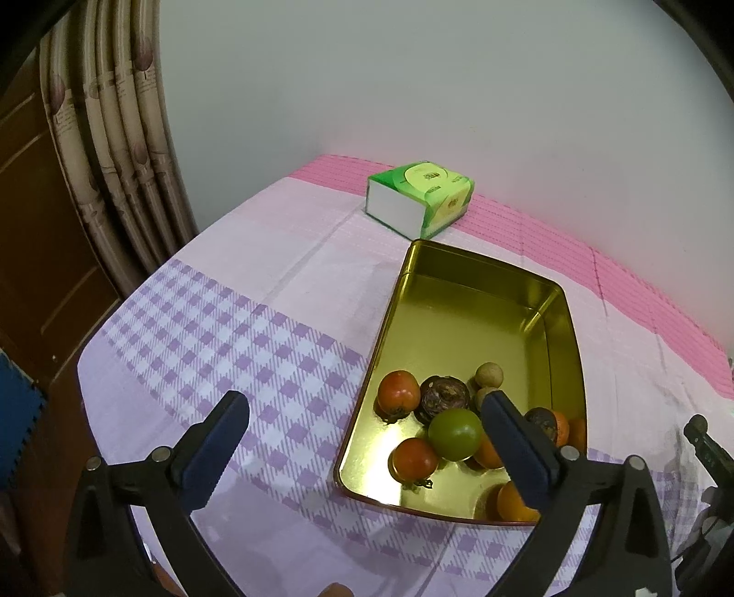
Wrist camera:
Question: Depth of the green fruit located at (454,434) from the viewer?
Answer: 15.7 cm, roughly.

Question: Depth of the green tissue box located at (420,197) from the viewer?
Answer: 30.3 cm, roughly.

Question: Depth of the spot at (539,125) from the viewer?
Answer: 31.5 cm, roughly.

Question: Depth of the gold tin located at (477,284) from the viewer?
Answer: 28.9 cm, roughly.

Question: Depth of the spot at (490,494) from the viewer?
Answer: 16.5 cm, roughly.

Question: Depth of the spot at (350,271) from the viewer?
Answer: 30.1 cm, roughly.

